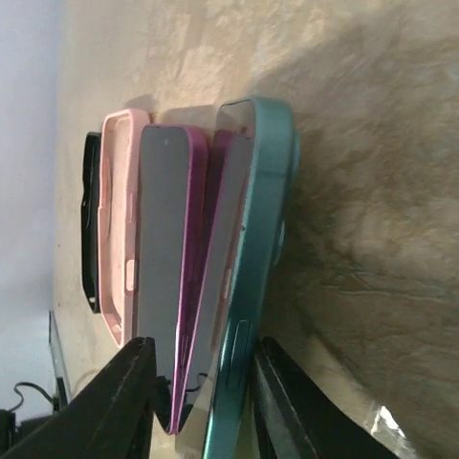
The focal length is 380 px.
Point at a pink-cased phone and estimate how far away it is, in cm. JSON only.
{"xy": [174, 152], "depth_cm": 15.9}
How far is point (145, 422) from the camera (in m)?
0.081
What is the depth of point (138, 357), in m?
0.078
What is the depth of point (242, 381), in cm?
9.1
